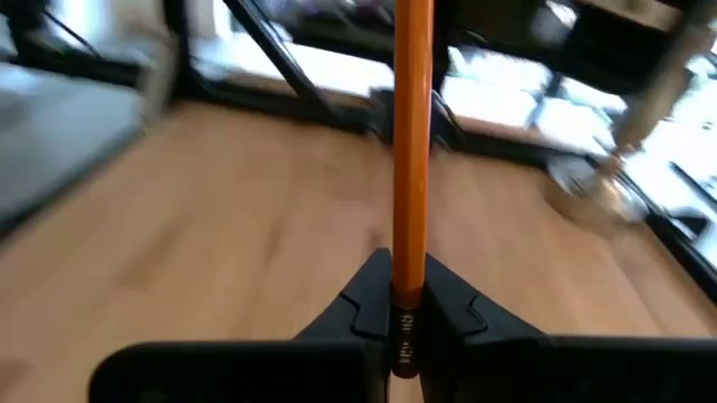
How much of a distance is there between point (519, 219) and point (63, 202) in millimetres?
516

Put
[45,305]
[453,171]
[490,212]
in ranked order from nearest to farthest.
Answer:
[45,305] → [490,212] → [453,171]

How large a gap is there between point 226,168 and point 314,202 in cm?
12.2

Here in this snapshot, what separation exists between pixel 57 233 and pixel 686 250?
71.0cm

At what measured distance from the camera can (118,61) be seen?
593 mm

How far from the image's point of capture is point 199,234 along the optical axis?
35.9cm

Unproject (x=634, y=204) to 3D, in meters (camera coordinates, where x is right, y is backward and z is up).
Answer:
(0.371, -0.497, -0.003)

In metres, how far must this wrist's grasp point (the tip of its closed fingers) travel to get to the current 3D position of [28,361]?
0.288

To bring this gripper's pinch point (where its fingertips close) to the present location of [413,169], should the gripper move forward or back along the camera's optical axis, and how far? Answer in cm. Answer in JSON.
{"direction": "back", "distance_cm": 3.4}

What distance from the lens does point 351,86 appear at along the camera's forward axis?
0.720m

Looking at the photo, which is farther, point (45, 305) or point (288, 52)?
point (288, 52)

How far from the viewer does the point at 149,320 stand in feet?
0.921

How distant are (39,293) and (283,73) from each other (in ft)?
1.294

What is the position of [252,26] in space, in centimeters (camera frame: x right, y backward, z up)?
(-15.9, -50.7, 24.7)

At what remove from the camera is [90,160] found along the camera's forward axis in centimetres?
41.6

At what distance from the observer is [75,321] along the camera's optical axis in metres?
0.270

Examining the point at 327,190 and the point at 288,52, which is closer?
the point at 327,190

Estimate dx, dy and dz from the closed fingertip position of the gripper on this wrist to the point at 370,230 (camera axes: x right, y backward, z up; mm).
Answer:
(-6, -300, -13)

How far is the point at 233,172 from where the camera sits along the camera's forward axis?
44.6 cm

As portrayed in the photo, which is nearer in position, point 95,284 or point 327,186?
point 95,284

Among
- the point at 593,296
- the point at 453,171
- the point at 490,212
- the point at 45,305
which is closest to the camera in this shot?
the point at 45,305

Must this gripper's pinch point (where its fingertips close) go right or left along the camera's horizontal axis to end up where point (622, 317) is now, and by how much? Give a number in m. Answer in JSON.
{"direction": "right", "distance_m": 0.253}

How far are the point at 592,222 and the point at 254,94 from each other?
534 millimetres

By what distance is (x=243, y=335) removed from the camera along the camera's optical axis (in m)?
0.285

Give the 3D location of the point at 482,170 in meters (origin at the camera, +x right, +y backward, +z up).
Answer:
(0.179, -0.558, 0.048)

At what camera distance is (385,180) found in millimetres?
491

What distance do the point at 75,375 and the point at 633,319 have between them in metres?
0.488
